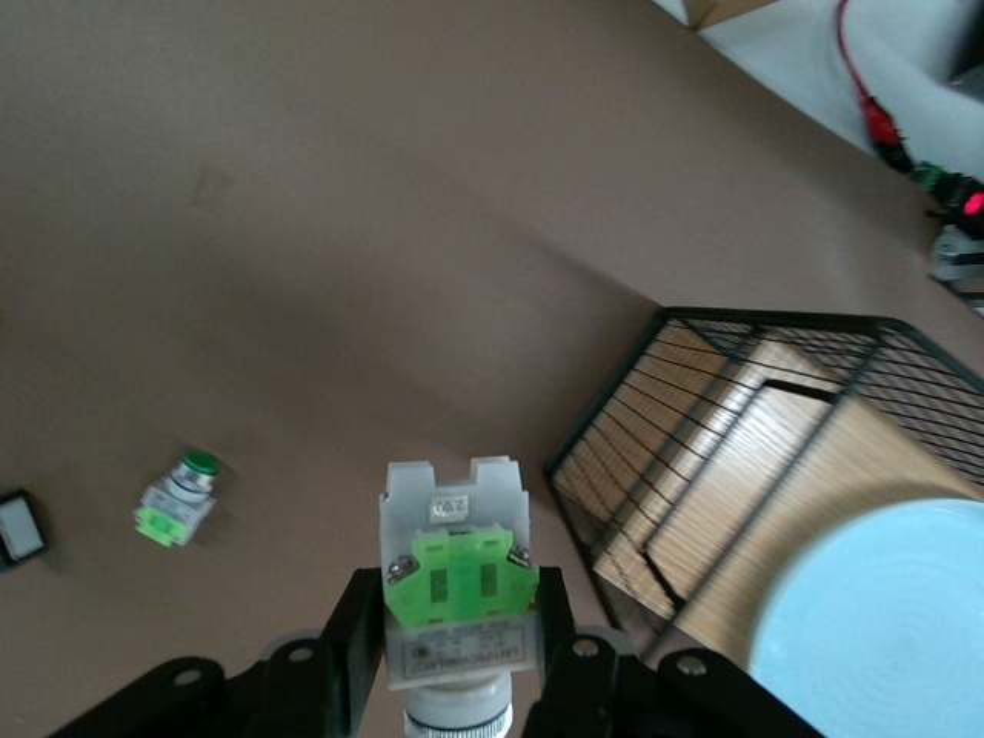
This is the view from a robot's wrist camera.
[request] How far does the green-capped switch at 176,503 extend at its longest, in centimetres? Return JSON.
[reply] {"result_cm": 6.9}
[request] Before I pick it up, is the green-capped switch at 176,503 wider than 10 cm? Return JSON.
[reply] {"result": false}
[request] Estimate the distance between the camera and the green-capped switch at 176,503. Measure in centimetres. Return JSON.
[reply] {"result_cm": 42.0}
